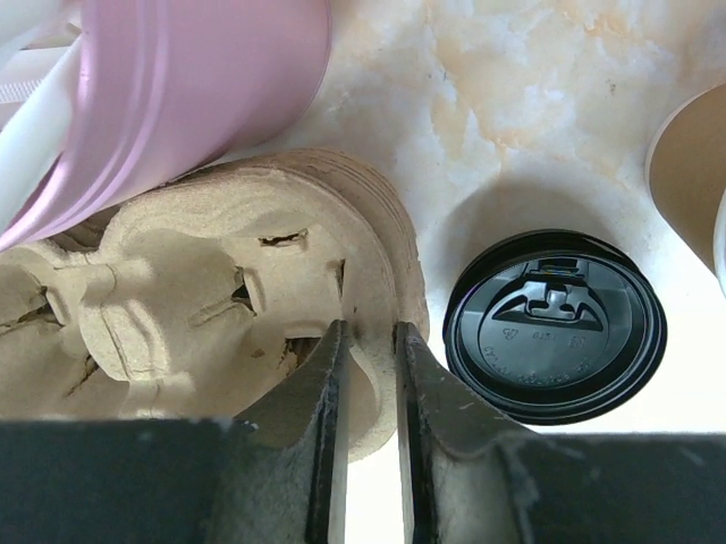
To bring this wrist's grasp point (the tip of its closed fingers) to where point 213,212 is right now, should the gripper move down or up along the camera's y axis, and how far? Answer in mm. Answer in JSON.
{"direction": "up", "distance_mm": 37}

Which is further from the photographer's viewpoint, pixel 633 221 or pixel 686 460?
pixel 633 221

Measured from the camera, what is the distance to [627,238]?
224 millimetres

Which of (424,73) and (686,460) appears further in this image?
(424,73)

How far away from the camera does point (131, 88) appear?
88mm

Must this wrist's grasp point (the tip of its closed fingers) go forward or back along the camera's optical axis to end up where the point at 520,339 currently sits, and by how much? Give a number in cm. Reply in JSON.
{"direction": "forward", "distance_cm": 7.7}

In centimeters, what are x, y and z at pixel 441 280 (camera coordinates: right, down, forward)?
(4.0, 0.4, 24.5)

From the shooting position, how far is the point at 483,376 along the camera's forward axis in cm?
23.6

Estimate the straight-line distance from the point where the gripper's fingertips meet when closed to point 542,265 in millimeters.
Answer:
95

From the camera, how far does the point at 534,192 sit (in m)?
0.223

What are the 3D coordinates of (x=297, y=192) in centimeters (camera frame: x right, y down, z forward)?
(-1.8, -2.3, 13.9)

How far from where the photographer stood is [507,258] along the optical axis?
0.683 ft

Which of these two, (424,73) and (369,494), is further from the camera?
(369,494)

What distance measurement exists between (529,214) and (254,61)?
0.143 m

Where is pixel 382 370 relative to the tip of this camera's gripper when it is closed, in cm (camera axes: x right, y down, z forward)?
(0.3, 1.1, 0.5)

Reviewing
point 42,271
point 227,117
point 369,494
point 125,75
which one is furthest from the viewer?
point 369,494

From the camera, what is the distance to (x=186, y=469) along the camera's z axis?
0.125ft

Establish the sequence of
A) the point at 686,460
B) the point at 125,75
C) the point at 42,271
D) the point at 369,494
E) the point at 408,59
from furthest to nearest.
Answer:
the point at 369,494, the point at 408,59, the point at 42,271, the point at 125,75, the point at 686,460

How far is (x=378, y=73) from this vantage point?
0.215 meters

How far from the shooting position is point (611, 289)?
20.7 cm

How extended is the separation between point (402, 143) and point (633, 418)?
191 millimetres

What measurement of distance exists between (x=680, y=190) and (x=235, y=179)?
0.148 meters

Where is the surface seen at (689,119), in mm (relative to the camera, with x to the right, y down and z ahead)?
(121, -57, 177)

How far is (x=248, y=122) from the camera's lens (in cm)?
16.4

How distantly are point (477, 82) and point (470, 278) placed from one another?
85 mm

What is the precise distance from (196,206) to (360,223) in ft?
0.158

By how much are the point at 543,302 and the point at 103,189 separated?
0.582ft
